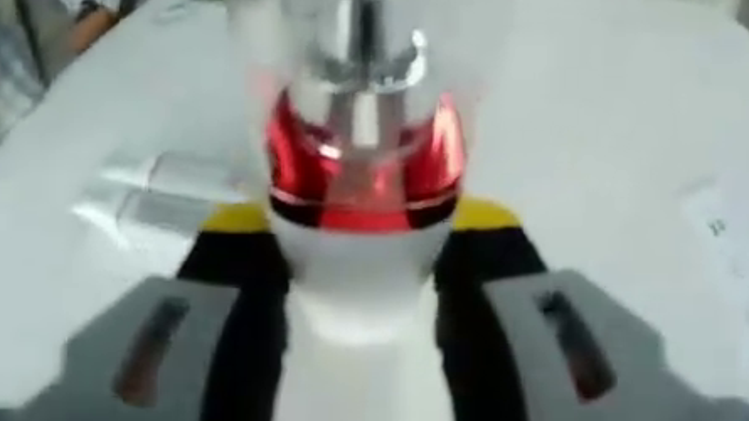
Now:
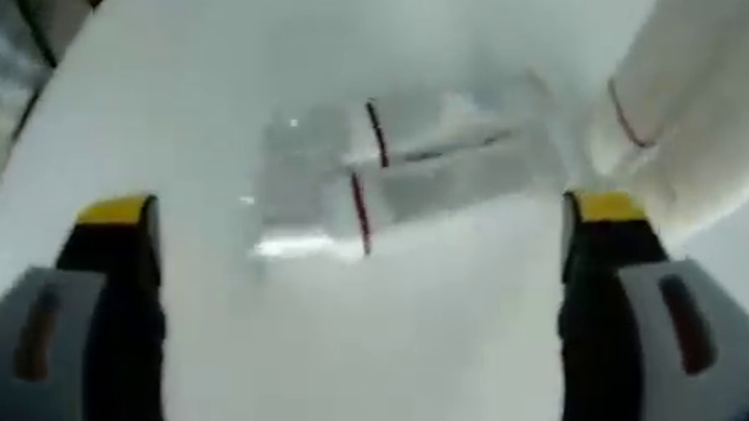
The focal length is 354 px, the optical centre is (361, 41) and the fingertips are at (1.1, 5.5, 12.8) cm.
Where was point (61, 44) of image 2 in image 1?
[51, 80]
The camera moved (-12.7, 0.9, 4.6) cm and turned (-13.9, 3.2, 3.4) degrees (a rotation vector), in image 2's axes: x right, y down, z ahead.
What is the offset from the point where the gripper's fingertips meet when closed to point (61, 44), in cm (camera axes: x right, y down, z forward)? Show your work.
In image 1: (51, 80)
Lens distortion: too large to triangulate
Estimated depth ~ 19.7 cm
Right of the camera ~ -22.9 cm
Down from the camera ~ 0.2 cm
Offset = (right, down, depth) - fingertips = (-22.9, 0.2, 19.7) - (1.1, 5.5, 12.8) = (-24.0, -5.3, 6.9) cm
Is that point where the fingertips would close? no
